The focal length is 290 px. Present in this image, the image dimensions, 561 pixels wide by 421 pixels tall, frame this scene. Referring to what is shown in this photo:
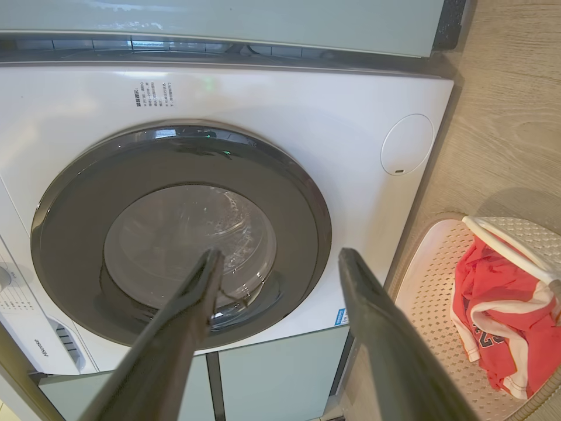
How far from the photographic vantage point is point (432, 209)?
1.950 feet

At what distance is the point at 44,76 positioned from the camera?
340 mm

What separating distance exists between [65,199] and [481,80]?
2.191 feet

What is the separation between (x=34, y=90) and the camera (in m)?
0.344

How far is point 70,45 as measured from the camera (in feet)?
1.175

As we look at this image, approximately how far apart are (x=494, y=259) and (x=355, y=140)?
10.96 inches

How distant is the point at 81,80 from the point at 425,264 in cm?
56.2

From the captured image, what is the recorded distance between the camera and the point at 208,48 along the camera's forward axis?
0.390 metres

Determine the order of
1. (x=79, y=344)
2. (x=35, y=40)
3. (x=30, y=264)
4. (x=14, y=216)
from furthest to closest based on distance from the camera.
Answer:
1. (x=79, y=344)
2. (x=30, y=264)
3. (x=14, y=216)
4. (x=35, y=40)

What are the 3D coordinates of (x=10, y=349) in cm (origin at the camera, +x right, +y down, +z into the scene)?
(-52.4, 27.0, 52.9)

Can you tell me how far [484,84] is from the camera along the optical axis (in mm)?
469

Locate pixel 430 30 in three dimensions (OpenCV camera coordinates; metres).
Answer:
(0.238, -0.286, 0.446)

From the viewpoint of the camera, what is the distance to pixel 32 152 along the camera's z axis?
37.4 cm

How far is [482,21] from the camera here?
1.512 ft

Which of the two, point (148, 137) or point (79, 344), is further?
point (79, 344)

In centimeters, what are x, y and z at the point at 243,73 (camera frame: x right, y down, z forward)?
(-5.1, -19.1, 39.8)

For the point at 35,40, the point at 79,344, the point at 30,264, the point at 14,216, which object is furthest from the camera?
the point at 79,344

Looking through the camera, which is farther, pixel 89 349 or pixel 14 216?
pixel 89 349

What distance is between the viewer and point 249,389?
82.1cm

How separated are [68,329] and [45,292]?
0.481 ft

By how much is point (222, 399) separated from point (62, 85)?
0.842 m

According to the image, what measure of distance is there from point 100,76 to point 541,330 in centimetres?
63.0

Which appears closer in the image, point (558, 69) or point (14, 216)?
point (558, 69)
